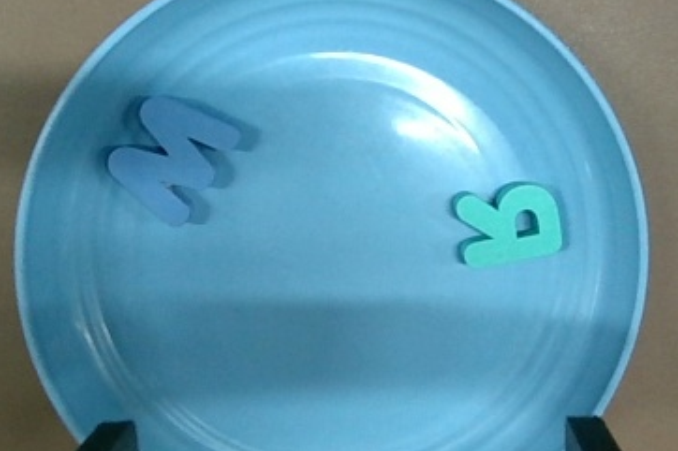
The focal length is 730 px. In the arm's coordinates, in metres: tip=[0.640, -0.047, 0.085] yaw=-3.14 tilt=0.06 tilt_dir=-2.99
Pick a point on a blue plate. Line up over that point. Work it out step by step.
Blue plate: pixel (349, 386)
Spot straight below the gripper: (352, 311)
Gap right in the picture ≈ -0.001 m
Gap up in the picture ≈ -0.027 m
Picture right, in the arm's axes = (cos(yaw), sin(yaw)) = (cos(-3.14), sin(-3.14)) = (-1.000, -0.002)
Picture up, in the arm's axes = (-sin(yaw), cos(yaw)) = (0.002, -1.000)
Move = gap right × picture right + gap up × picture up = -0.001 × (-1.000, -0.002) + (-0.027) × (0.002, -1.000) = (0.001, 0.027) m
Goal = tip + move = (0.640, -0.047) + (0.001, 0.027) = (0.641, -0.020) m
Distance to move = √(0.001² + 0.027²) = 0.027 m
Already lined up (within 0.02 m)? 0.027 ≥ 0.02, so no
